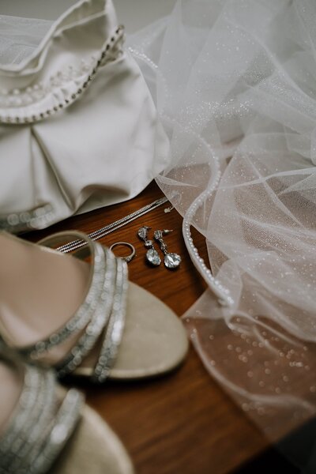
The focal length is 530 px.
Is the teardrop crystal earring at (149, 246) nearer to the camera than the rhinestone shoe strap at (93, 321), or the other way round? -> the rhinestone shoe strap
Please give distance of the rhinestone shoe strap at (93, 321) from the teardrop crystal earring at (149, 246). -> ~10.9 cm
Estimate the distance that separates the surface at (145, 130) and the surface at (11, 9). -> ~17.1 cm
What depth would a depth sensor at the camera report for the surface at (215, 205)? -> ~41.9 cm
